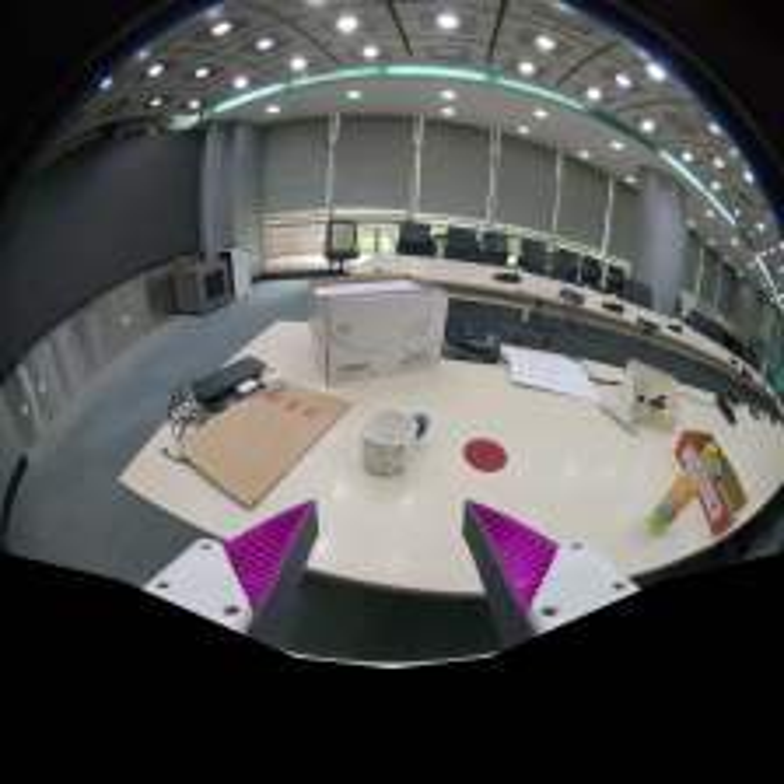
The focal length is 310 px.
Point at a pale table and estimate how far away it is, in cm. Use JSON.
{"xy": [526, 491], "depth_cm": 49.9}
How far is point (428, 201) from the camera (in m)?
4.516
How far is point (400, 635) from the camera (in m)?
0.829
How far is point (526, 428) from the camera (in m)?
0.650
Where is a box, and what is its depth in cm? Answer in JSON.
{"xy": [376, 334], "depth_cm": 72.0}
